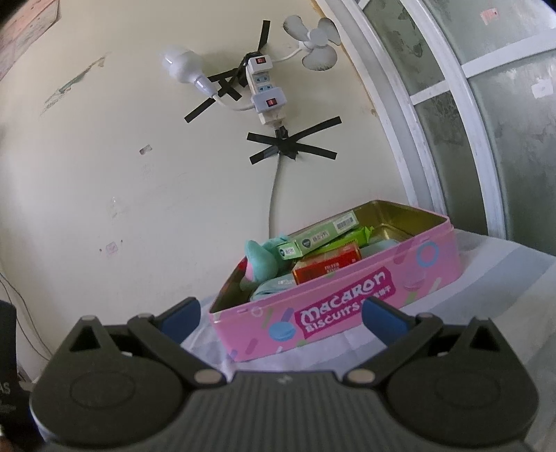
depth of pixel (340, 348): 237 mm
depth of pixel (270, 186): 564 mm
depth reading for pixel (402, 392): 47 mm
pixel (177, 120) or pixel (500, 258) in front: pixel (500, 258)
